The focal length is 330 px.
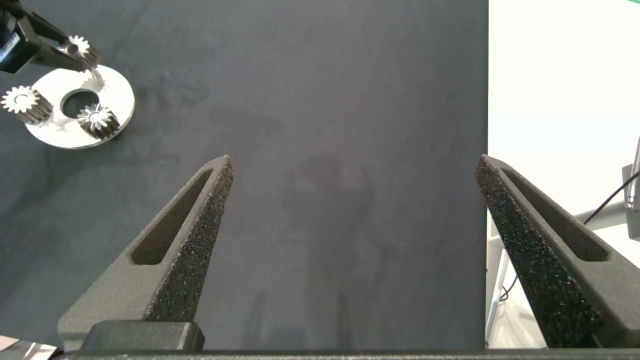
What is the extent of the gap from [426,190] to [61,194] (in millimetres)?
505

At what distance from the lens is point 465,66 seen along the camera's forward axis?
594mm

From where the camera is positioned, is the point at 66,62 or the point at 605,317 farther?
the point at 66,62

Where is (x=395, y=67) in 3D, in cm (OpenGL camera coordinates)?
(12.5, 20.0, -57.2)

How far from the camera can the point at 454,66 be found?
1.937 feet

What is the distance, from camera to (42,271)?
1.272 feet

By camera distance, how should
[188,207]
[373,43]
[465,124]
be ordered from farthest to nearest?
[373,43]
[465,124]
[188,207]

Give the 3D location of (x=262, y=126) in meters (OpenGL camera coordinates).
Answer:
(-0.095, 0.083, -0.496)

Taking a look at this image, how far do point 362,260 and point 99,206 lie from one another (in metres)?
0.356

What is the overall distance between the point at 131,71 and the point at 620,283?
595 millimetres

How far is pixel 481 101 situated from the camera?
1.867 feet

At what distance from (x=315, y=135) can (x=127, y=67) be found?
1.024ft

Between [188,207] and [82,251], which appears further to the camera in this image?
[82,251]

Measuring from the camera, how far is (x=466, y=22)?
2.090 ft

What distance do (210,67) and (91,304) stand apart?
517 millimetres

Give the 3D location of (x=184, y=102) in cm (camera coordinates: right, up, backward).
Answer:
(-21.4, 11.9, -49.3)

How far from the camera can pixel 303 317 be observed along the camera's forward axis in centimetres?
40.8

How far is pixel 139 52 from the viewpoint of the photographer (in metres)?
0.515

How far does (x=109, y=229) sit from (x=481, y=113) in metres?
0.594

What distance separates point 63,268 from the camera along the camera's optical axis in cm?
39.1

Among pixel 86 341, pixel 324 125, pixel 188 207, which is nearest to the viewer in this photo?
pixel 86 341

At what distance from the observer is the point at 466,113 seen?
55.5 centimetres

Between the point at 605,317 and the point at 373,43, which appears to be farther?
the point at 373,43
